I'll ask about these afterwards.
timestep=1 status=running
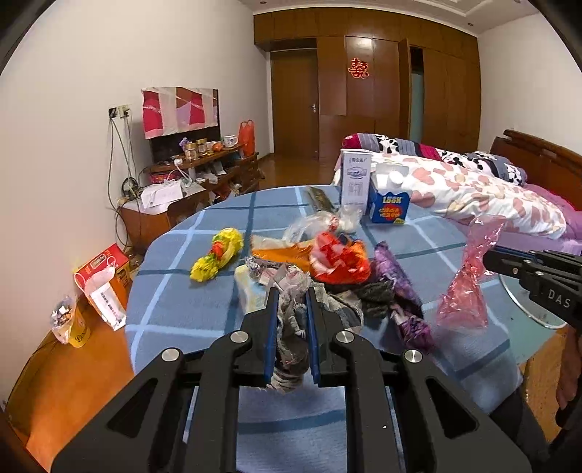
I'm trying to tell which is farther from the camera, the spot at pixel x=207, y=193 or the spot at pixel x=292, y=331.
the spot at pixel x=207, y=193
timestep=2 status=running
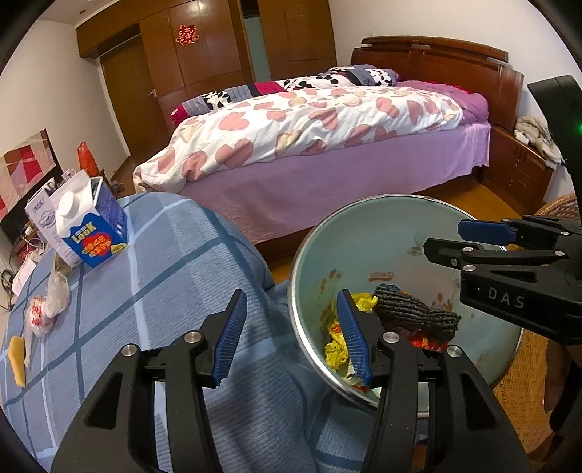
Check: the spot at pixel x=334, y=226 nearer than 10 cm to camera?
no
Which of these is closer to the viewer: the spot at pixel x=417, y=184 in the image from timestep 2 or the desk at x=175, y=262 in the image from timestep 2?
the desk at x=175, y=262 in the image from timestep 2
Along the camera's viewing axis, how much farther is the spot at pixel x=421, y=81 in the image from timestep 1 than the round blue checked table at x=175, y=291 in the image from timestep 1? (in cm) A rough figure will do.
roughly 210 cm
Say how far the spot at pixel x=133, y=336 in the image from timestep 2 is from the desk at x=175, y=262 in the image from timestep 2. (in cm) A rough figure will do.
roughly 8 cm
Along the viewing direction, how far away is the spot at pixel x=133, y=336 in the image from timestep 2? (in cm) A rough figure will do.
roughly 13 cm
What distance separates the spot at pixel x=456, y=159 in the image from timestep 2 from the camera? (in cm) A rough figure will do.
roughly 94 cm
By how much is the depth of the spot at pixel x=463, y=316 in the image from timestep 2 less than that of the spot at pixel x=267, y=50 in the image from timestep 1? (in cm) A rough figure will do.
274 cm
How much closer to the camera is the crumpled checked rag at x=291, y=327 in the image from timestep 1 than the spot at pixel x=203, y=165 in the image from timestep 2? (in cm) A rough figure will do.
51 cm
